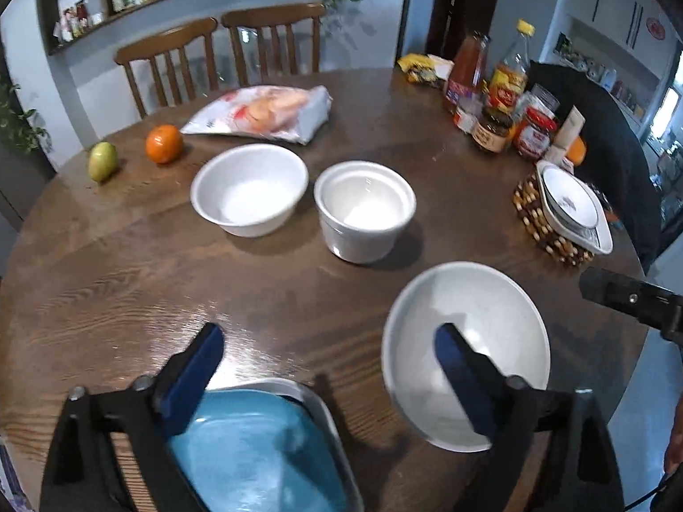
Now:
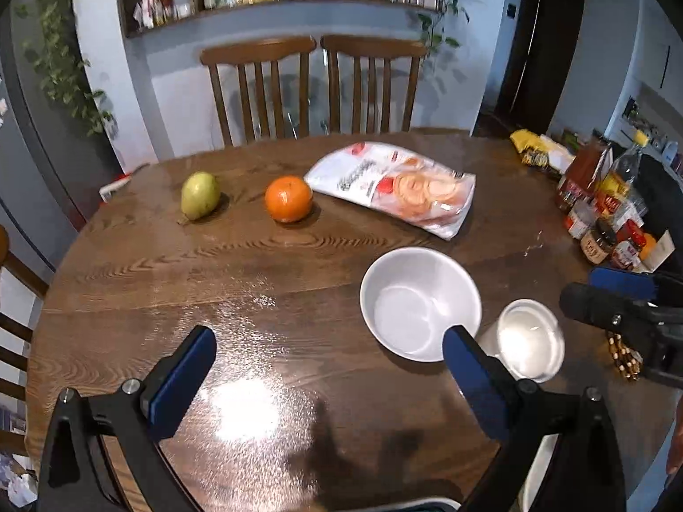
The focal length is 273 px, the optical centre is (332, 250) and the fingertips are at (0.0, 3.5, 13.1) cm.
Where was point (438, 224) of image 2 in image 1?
[285, 131]
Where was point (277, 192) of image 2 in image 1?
[153, 140]
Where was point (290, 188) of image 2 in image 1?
[161, 134]
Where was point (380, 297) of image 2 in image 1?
[225, 194]
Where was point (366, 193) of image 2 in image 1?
[227, 124]
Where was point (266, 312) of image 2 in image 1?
[141, 231]
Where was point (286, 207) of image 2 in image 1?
[160, 149]
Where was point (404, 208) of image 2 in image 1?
[256, 126]
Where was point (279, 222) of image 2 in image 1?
[159, 164]
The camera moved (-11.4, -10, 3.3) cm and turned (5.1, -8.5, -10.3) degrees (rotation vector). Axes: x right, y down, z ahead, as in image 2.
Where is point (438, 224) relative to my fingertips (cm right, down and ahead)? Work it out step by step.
In image 1: (285, 131)
Lens distortion: too large to triangulate
Depth ≈ 31.2 cm
Right of the camera ≈ 12.8 cm
Down from the camera ≈ -3.1 cm
From the fingertips = (right, down, depth) - fingertips = (12.8, -3.1, 31.2) - (0.0, 3.5, 13.1) = (12.8, -6.6, 18.1) cm
Between the fingers? no
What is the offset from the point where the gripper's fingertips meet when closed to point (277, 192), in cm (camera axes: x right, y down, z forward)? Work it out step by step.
In image 1: (153, 140)
Lens distortion: too large to triangulate
Depth ≈ 32.0 cm
Right of the camera ≈ -6.7 cm
Down from the camera ≈ -6.9 cm
From the fingertips = (right, down, depth) - fingertips = (-6.7, -6.9, 32.0) - (0.0, 3.5, 13.1) = (-6.7, -10.4, 18.9) cm
Between the fingers? no
